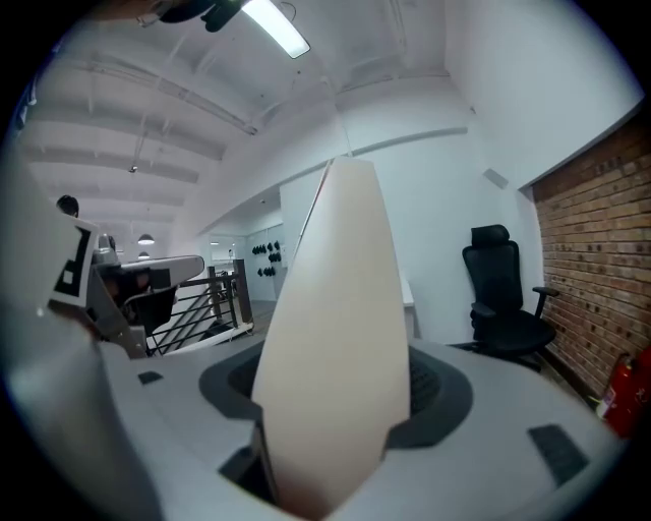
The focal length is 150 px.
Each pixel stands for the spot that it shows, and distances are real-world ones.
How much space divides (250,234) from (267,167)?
390.8 cm

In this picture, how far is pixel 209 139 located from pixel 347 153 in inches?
120.79

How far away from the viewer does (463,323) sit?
111.3 centimetres

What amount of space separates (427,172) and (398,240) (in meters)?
0.73

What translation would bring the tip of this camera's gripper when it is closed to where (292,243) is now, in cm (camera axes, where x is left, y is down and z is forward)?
(45.3, -26.4, 180.9)

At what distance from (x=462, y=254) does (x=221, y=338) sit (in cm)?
343.4

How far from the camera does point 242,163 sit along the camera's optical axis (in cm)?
233.8

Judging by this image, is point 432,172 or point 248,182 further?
point 248,182

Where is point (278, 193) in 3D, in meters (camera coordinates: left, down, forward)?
(0.783, -1.030, 2.214)

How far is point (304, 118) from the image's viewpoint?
1.71m

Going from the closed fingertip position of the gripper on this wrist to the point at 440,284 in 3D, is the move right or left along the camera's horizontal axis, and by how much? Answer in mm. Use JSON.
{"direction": "right", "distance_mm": 1025}

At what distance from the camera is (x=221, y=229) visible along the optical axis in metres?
4.73

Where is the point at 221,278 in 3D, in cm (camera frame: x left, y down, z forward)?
(174.7, 29.2, 220.1)

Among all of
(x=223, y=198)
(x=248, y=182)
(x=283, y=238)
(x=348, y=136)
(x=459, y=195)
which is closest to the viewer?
(x=459, y=195)

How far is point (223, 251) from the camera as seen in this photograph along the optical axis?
497.4 cm

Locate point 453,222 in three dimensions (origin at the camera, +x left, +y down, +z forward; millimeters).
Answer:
(-1114, -341, 1142)

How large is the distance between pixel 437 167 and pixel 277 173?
77.37 inches

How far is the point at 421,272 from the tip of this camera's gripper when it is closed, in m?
1.46

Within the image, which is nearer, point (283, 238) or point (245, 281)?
point (245, 281)

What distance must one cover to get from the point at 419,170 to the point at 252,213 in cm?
536.1

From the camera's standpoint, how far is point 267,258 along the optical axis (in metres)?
5.12

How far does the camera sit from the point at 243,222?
5.33m

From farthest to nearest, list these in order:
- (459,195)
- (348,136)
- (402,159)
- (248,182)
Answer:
(248,182) → (348,136) → (402,159) → (459,195)

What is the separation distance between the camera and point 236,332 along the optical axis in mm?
2361

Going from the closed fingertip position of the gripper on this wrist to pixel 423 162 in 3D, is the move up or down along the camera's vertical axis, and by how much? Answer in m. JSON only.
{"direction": "up", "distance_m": 1.008}

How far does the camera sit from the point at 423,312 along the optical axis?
4.212 feet

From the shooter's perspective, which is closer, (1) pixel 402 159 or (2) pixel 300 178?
(1) pixel 402 159
